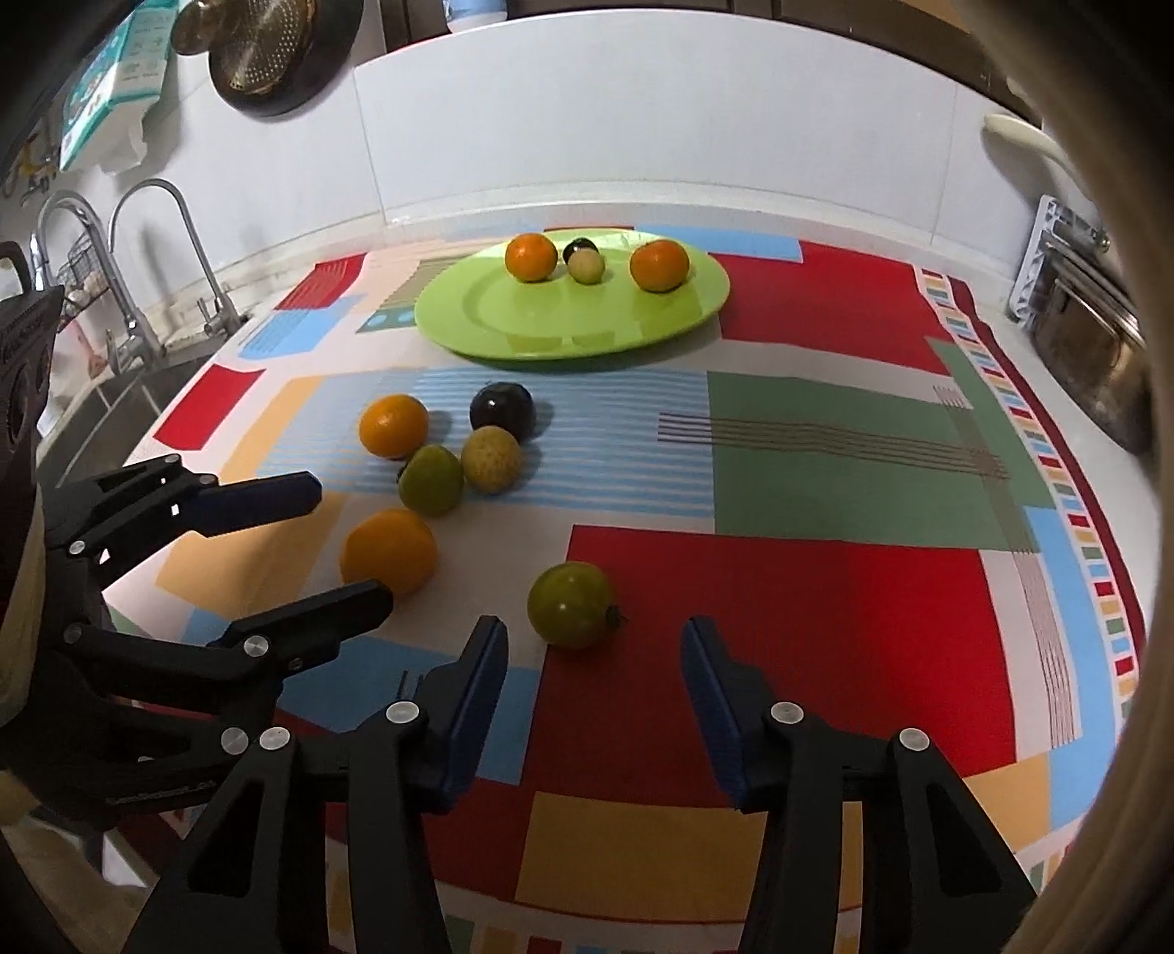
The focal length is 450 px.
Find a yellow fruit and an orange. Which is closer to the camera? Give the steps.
Yellow fruit: pixel (491, 459), depth: about 17.7 cm
Orange: pixel (389, 548), depth: about 14.3 cm
Comparison: 14.3 < 17.7
Closer to the camera: orange
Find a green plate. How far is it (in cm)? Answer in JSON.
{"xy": [475, 310], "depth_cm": 29.1}
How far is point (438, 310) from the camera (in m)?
0.276
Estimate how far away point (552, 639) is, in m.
0.137
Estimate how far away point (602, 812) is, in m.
0.111
